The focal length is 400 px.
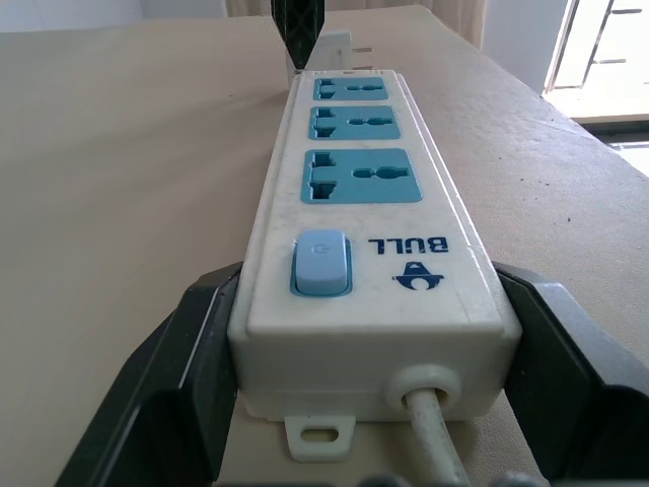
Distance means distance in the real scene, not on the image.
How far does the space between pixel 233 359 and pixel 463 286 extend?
0.161ft

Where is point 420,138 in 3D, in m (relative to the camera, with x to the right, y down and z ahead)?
(0.034, -0.038, 0.143)

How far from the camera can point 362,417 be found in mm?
91

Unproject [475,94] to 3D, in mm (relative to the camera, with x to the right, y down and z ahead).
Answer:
(103, -103, 274)

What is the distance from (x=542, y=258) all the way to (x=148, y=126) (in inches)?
9.49

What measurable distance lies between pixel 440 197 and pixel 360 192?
0.072 ft

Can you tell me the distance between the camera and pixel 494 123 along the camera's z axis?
236 mm

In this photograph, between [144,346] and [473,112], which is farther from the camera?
[473,112]

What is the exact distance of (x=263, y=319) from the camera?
7.6 centimetres

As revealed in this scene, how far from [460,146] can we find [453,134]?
0.049ft

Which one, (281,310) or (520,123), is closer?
(281,310)

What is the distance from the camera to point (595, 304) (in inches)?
4.84

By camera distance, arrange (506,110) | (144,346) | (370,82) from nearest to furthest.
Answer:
(144,346), (370,82), (506,110)

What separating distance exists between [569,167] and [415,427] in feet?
0.554

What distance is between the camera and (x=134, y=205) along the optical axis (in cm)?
18.3

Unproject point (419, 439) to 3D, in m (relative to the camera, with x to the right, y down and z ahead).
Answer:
(0.018, 0.038, 0.077)

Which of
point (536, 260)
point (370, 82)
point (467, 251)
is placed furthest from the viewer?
point (370, 82)

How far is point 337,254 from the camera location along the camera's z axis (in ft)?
0.283

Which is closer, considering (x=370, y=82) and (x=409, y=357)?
(x=409, y=357)

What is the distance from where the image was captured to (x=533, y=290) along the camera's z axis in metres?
0.077

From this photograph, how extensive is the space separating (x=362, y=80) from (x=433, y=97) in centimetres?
9.9

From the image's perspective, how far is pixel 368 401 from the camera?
0.086m

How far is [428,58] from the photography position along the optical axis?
34.7cm
